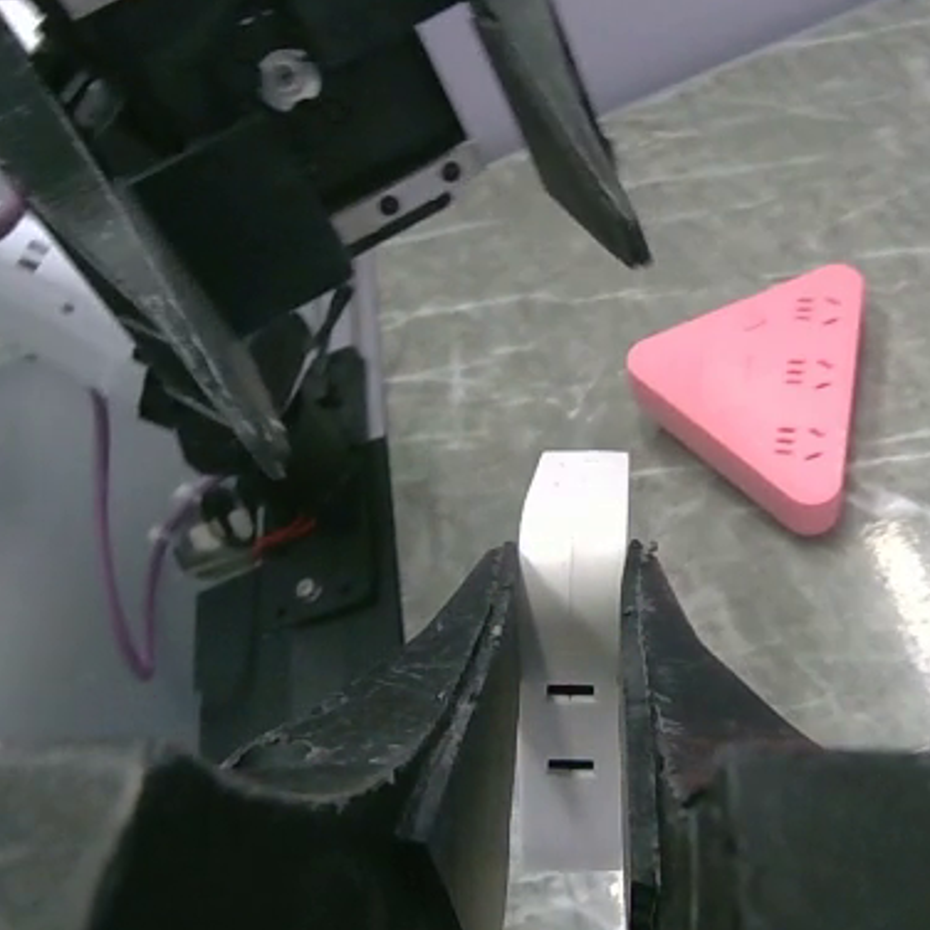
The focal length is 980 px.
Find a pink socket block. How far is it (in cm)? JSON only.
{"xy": [750, 382], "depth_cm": 49.0}
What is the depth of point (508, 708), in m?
0.11
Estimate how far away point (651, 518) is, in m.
0.51
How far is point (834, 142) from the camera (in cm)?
62.8
